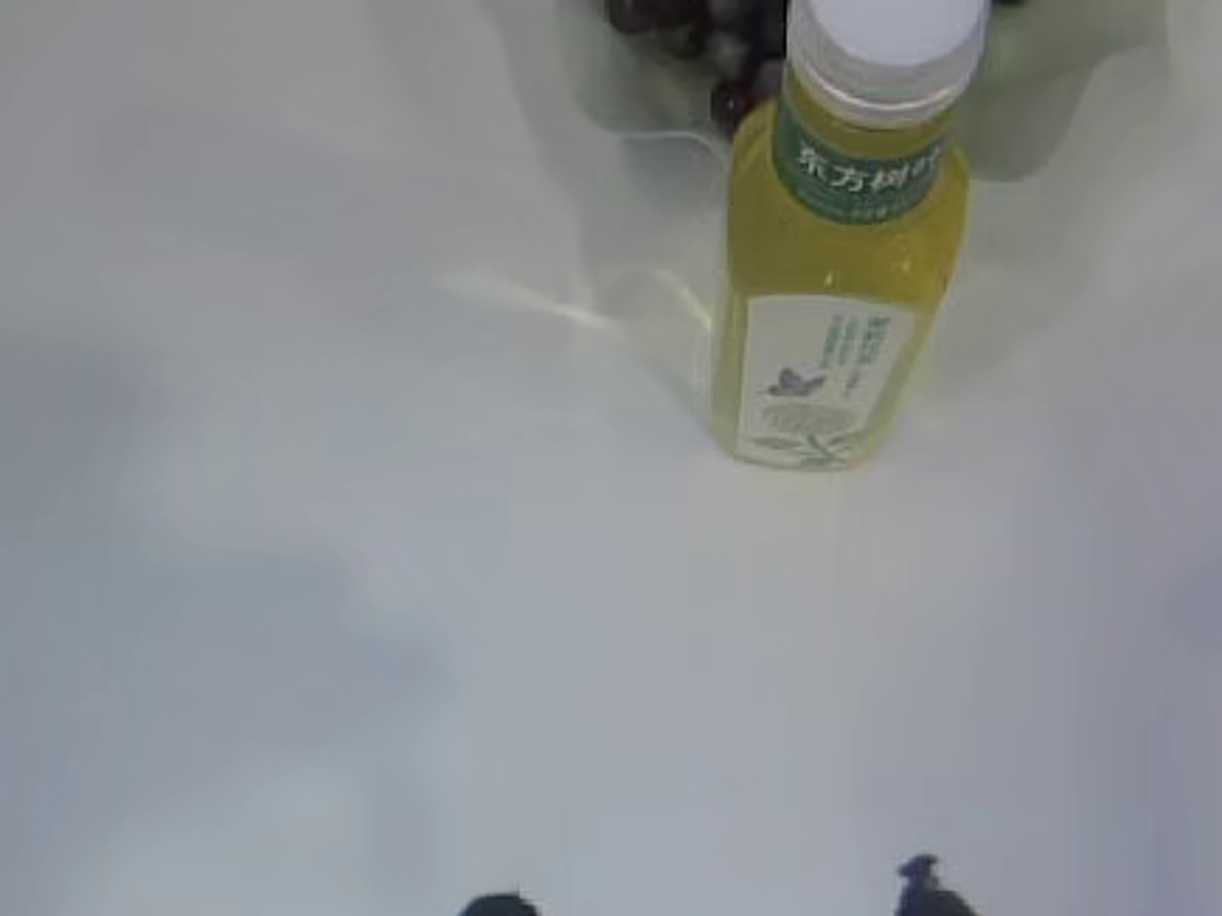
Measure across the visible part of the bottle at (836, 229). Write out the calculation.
Actual size ~ 5.8 cm
Opposite edges: (730, 218), (959, 242)
Size in pixels = sqrt((959 - 730)**2 + (242 - 218)**2) = 230 px
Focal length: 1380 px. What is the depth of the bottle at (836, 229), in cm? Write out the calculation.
Distance from the camera = focal length * actual size / size in pixels = 1380 * 5.8 / 230 = 34.8 cm
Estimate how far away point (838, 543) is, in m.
0.466
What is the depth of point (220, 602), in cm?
45.6
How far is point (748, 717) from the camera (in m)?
0.451
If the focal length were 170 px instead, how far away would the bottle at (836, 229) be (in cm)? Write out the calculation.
Distance from the camera = focal length * actual size / size in pixels = 170 * 5.8 / 230 = 4.3 cm
